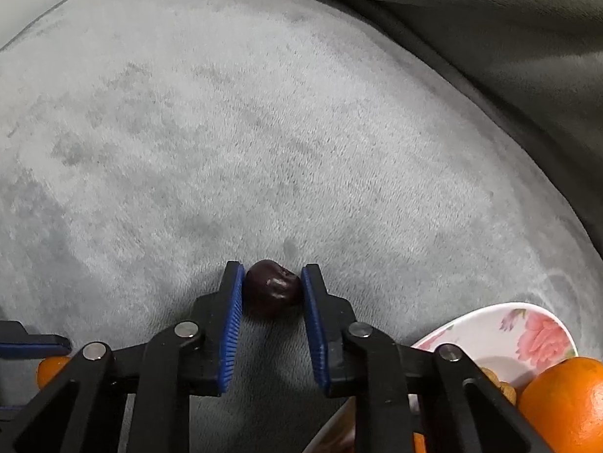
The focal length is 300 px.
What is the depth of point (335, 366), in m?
0.069
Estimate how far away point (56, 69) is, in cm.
17.4
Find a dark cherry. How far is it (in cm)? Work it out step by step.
Pixel: (272, 288)
Endpoints: (257, 262), (283, 311)
Size in the image = √((283 − 257)² + (311 − 262)²) = 55 px
Actual size ≈ 2.2 cm
Depth = focal length × actual size ÷ size in the image = 300 × 2.2 ÷ 55 = 12.0 cm
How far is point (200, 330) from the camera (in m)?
0.077
